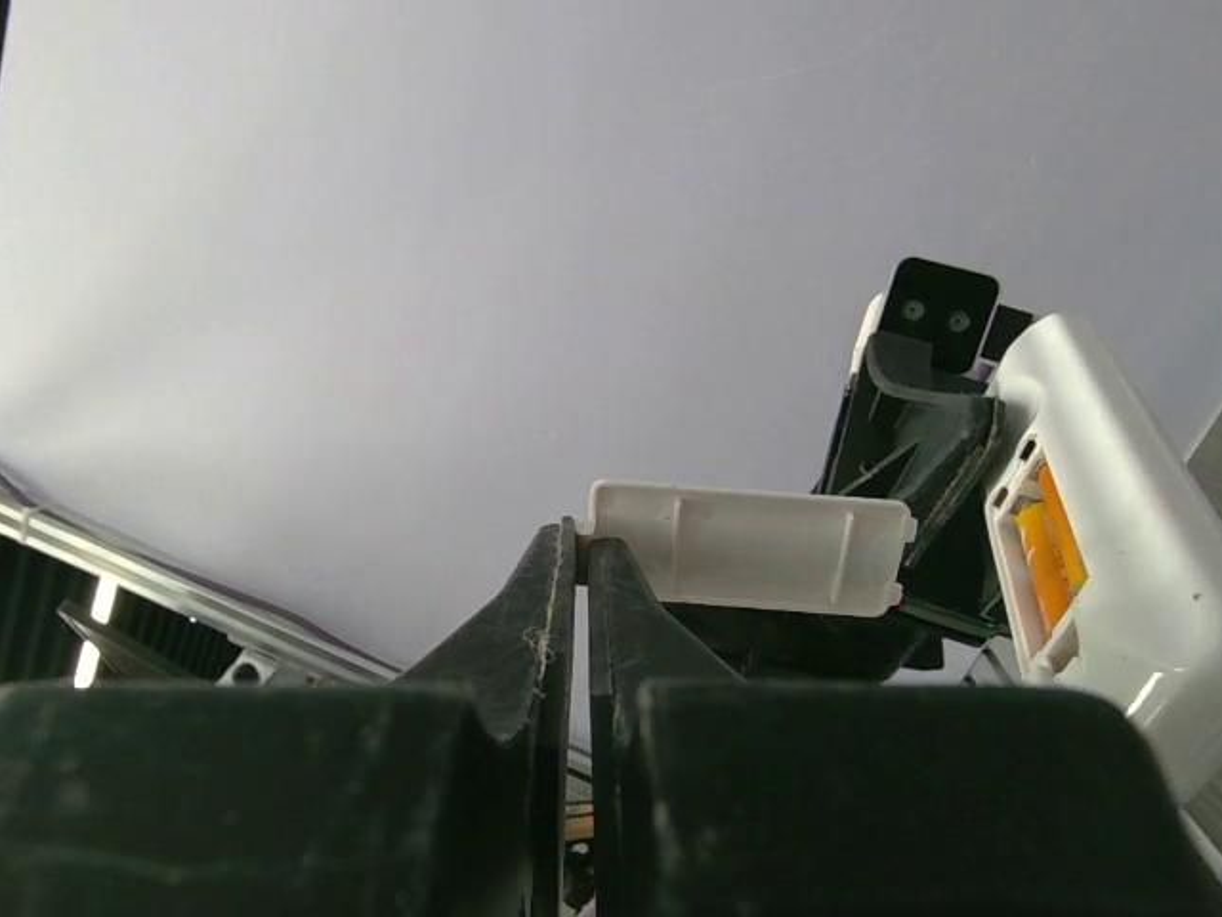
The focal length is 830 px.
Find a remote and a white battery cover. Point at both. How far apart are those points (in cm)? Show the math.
Remote: pixel (1129, 554), depth ≈ 13.4 cm
White battery cover: pixel (745, 545), depth ≈ 14.2 cm
Difference in the image plane ≈ 6.2 cm
Depth difference = 14.2 - 13.4 = 0.8 cm
Distance = √(difference in the image plane² + depth difference²) = √(6.2² + 0.8²) = 6.3 cm
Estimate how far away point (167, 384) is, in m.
0.711
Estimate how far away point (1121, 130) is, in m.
0.563
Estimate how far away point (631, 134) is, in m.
0.606
